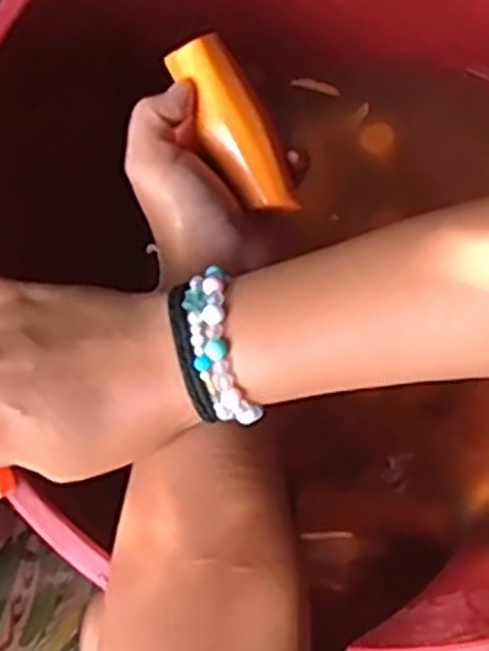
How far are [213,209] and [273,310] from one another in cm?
9.0

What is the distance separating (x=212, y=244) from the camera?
371 mm

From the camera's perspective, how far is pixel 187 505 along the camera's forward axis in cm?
31.9

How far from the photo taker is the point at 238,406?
1.006 feet

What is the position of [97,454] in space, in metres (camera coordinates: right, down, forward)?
(-0.053, 0.047, 0.316)

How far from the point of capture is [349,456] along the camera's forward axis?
2.030 ft

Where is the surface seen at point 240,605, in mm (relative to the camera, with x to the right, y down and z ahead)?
(0, 100, 303)

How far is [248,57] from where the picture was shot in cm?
63.4

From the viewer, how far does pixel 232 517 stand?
1.044 ft

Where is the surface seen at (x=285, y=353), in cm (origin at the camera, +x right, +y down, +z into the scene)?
(1.6, 1.0, 29.9)

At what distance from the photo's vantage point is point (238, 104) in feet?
1.283

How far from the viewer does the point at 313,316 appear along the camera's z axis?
0.967 ft

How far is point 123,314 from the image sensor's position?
0.320 meters
